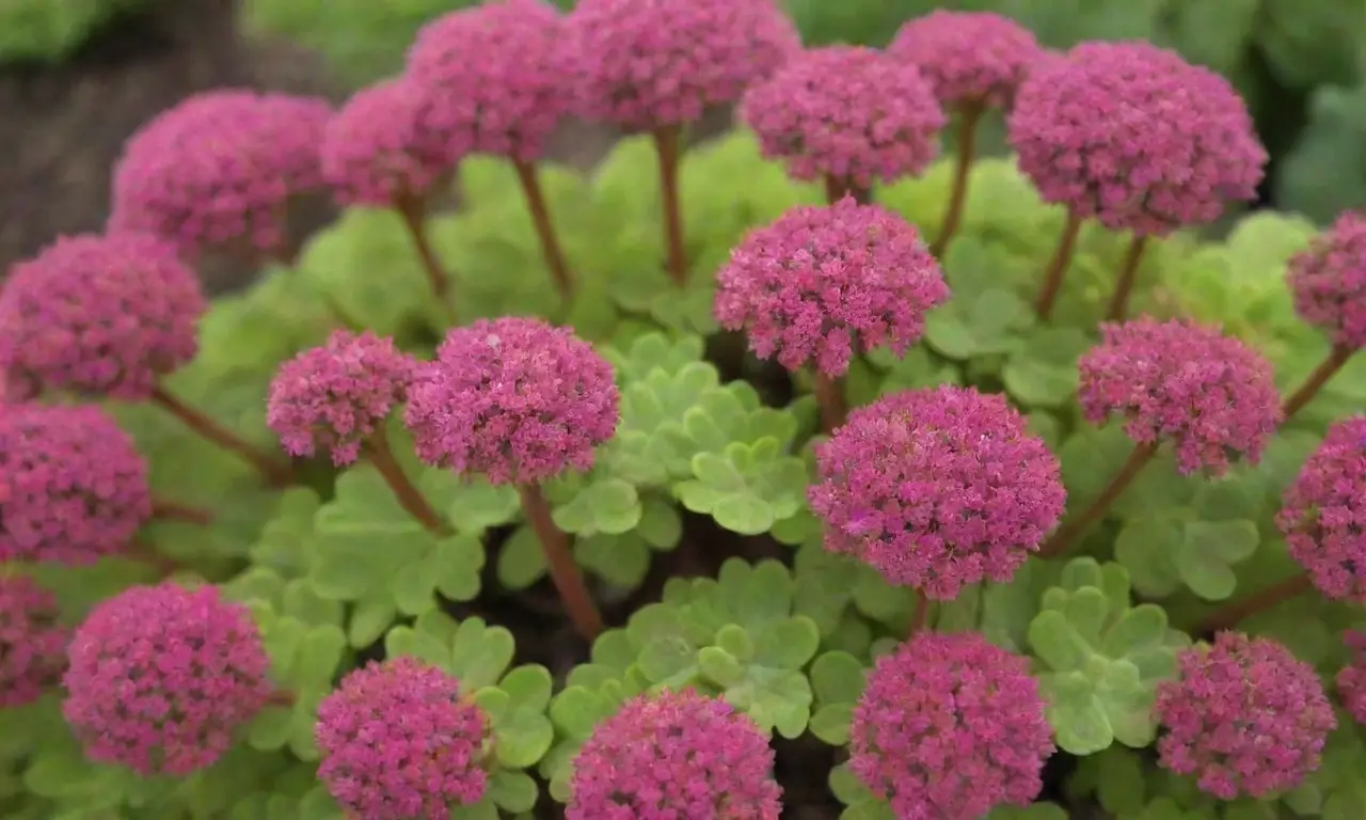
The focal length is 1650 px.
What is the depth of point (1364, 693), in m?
0.465
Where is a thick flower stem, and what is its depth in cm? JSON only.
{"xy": [671, 200], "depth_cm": 58.4}
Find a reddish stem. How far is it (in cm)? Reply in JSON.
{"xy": [561, 564], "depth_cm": 50.4}
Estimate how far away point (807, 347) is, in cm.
44.6
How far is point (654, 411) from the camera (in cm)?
52.8
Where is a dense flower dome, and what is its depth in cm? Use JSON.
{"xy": [937, 489], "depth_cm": 42.5}
